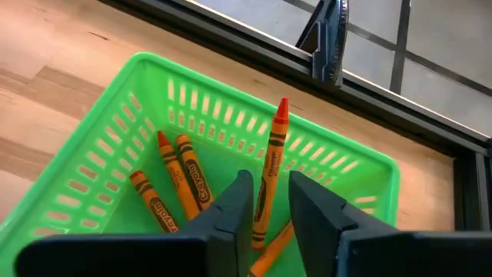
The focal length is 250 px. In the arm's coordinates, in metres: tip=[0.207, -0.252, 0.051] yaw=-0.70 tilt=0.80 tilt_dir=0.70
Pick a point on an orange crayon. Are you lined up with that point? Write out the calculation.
Orange crayon: at (270, 171)
Spot straight below the gripper: (272, 183)
Error right in the image ≈ 0.000 m
Error up in the image ≈ 0.005 m
Image right, in the arm's axes = (cos(yaw), sin(yaw)) = (cos(-0.70), sin(-0.70)) = (0.765, -0.644)
Image up, in the arm's axes = (-sin(yaw), cos(yaw)) = (0.644, 0.765)
Move = error right · image right + error up · image up = 0.000 · (0.765, -0.644) + 0.005 · (0.644, 0.765) = (0.003, 0.004) m
New position = tip + move = (0.207, -0.252) + (0.003, 0.004) = (0.210, -0.248) m
Length of the move = √(0.003² + 0.004²) = 0.005 m
Lined up (within 0.02 m)? 0.005 < 0.02, so yes
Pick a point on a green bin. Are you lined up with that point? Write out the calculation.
Green bin: at (115, 126)
Spot straight below the gripper: (272, 183)
Error right in the image ≈ -0.076 m
Error up in the image ≈ 0.027 m
Image right, in the arm's axes = (cos(yaw), sin(yaw)) = (cos(-0.70), sin(-0.70)) = (0.765, -0.644)
Image up, in the arm's axes = (-sin(yaw), cos(yaw)) = (0.644, 0.765)
Move = error right · image right + error up · image up = -0.076 · (0.765, -0.644) + 0.027 · (0.644, 0.765) = (-0.041, 0.070) m
New position = tip + move = (0.207, -0.252) + (-0.041, 0.070) = (0.166, -0.182) m
Length of the move = √((-0.041)² + 0.070²) = 0.081 m
Lined up (within 0.02 m)? 0.081 ≥ 0.02, so no
